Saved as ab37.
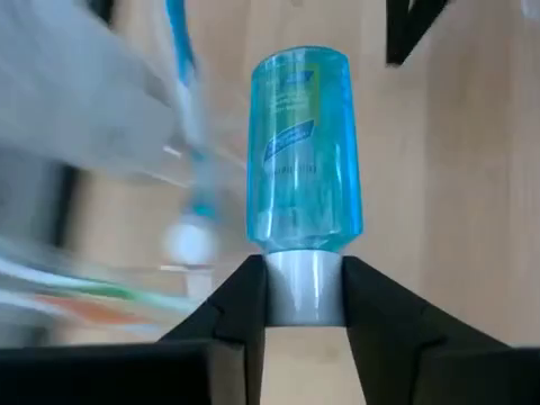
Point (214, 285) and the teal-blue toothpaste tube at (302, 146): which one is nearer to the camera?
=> the teal-blue toothpaste tube at (302, 146)
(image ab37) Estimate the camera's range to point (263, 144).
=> roughly 103 mm
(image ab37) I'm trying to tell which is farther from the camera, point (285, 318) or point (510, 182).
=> point (510, 182)
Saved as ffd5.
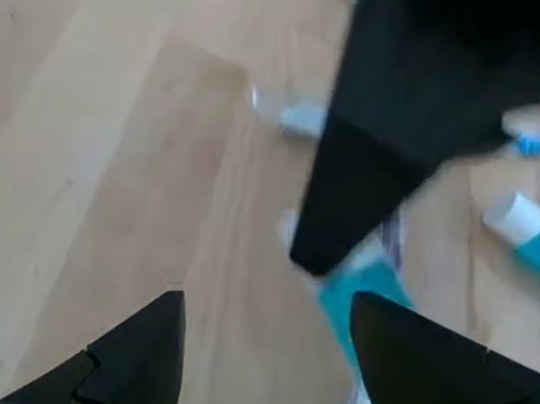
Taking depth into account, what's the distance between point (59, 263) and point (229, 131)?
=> roughly 103 mm
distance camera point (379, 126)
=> roughly 108 mm
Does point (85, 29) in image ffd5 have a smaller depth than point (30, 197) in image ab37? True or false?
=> true
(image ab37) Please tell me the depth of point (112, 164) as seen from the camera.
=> roughly 281 mm
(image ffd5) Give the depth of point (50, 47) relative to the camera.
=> roughly 215 mm
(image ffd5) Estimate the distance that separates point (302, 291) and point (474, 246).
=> roughly 108 mm
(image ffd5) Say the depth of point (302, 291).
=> roughly 210 mm
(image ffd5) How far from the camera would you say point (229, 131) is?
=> roughly 233 mm
